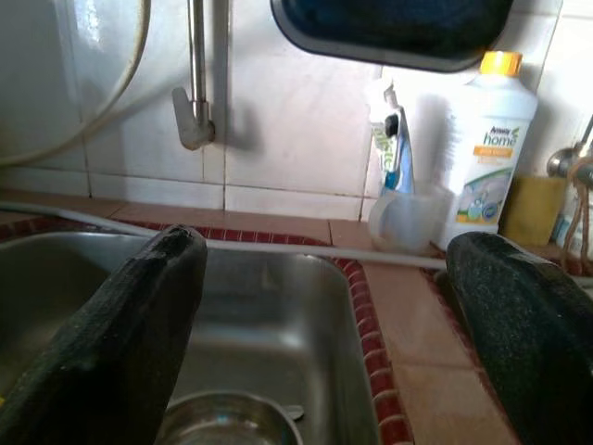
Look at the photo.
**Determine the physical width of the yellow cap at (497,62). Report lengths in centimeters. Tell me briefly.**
The span of the yellow cap at (497,62) from edge to edge is 2.4 centimeters.

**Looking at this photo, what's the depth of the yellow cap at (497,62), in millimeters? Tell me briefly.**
From the viewpoint of this photo, the yellow cap at (497,62) is 411 millimeters away.

